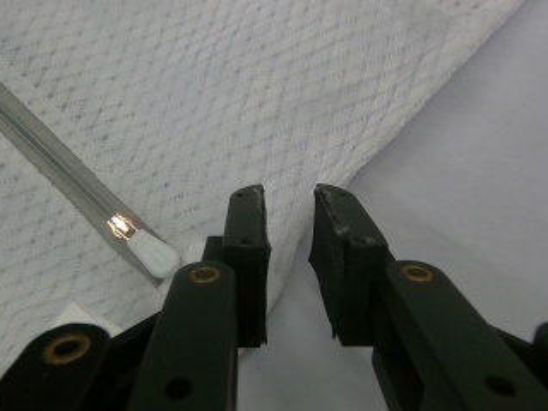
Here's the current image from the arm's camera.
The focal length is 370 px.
depth check: pixel column 218, row 59 beyond pixel column 303, row 367?
yep

What's the depth to pixel column 526, row 134, in inches?
5.6 in

Give the depth of pixel column 283, row 129 relative to the camera. Use inches.
5.9 in

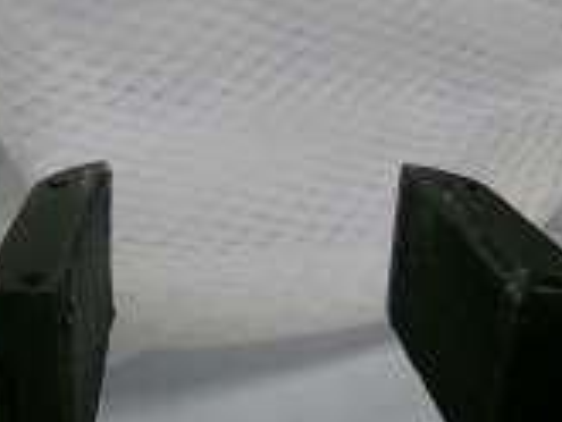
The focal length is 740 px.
depth check: pixel column 447, row 35 beyond pixel column 263, row 199?
yep

What's the depth to pixel column 52, row 141, in inches?
7.1 in

Give the depth of pixel column 301, row 15 relative to the camera. Use inches.
8.9 in

